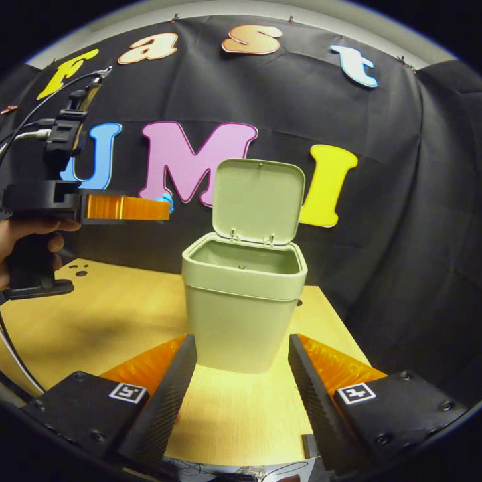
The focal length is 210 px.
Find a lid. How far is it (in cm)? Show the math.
Pixel: (259, 186)
Opposite edges: (214, 196), (301, 206)
Size in pixels = sqrt((301 - 214)^2 + (206 - 196)^2) = 88 px
True size ≈ 19.2 cm
Depth = focal length * true size / size in pixels = 210 * 19.2 / 88 = 45.8 cm
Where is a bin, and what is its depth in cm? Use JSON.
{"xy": [256, 246], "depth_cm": 48.3}
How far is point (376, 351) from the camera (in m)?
0.692
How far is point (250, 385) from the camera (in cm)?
35.1
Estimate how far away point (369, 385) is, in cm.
6.3
